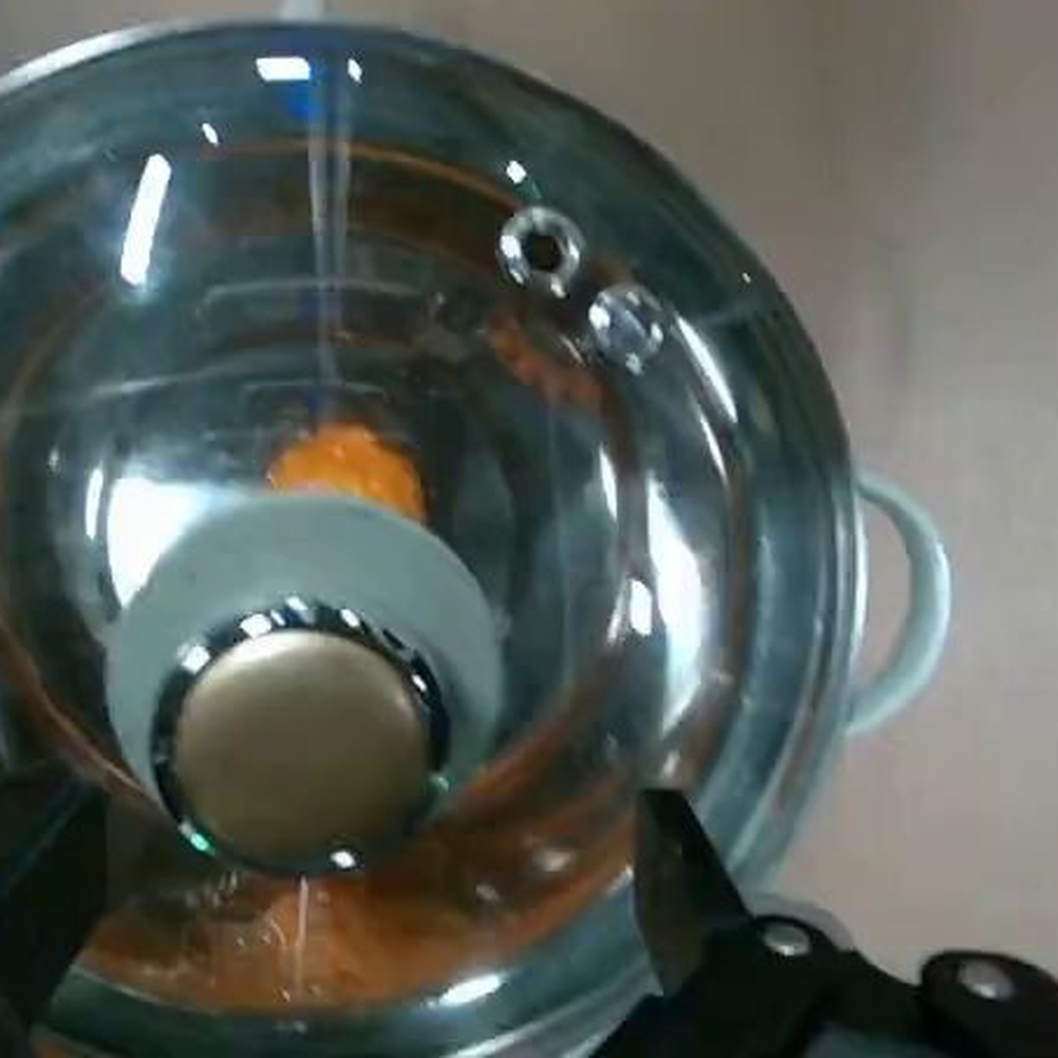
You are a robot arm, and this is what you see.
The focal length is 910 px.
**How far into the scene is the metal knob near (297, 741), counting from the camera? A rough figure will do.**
It's 5 in away.

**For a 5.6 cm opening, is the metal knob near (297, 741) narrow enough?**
yes

